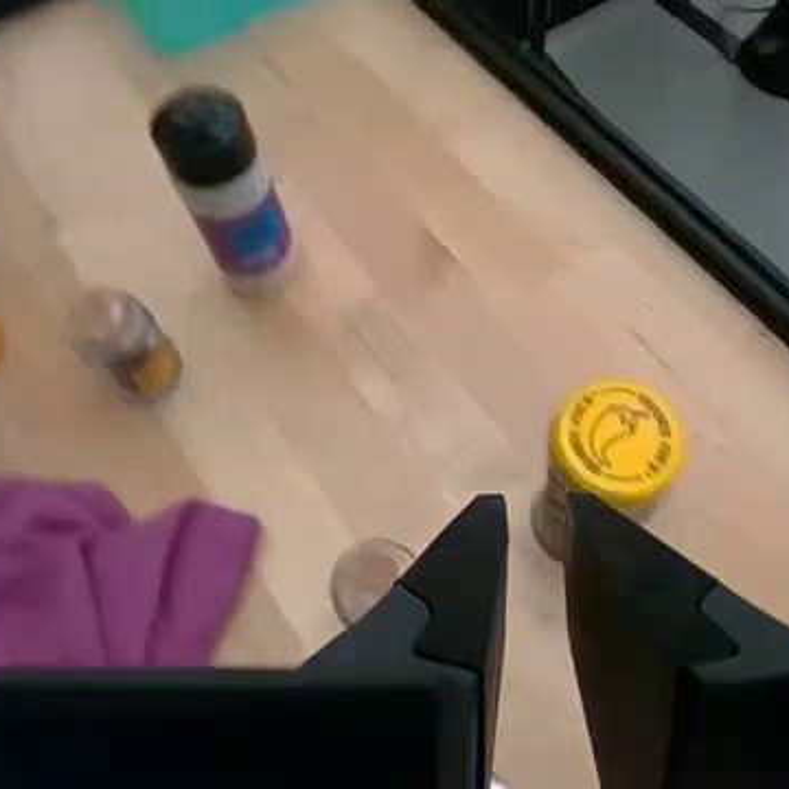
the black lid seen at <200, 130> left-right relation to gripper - Left.
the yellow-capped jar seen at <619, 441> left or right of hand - Right.
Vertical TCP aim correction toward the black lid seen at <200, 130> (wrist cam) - Up.
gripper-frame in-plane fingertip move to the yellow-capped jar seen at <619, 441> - Right 4.4 cm and down 4.9 cm.
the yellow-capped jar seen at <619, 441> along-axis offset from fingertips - 13.9 cm.
